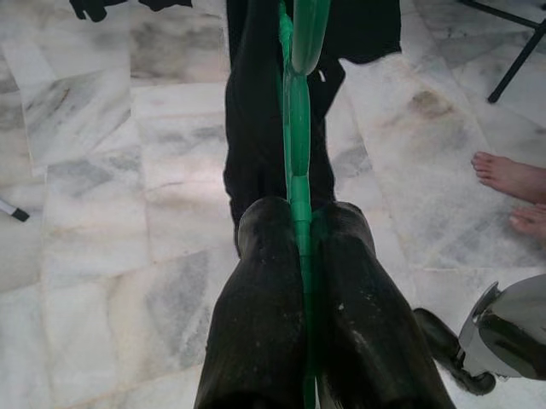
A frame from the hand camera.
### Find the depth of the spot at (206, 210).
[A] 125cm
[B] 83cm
B

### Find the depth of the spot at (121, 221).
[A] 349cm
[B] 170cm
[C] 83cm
C

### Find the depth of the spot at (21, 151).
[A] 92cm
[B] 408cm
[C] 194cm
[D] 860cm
A

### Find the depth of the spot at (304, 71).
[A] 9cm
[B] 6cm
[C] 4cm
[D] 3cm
A

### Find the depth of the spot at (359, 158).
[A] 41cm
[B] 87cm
B

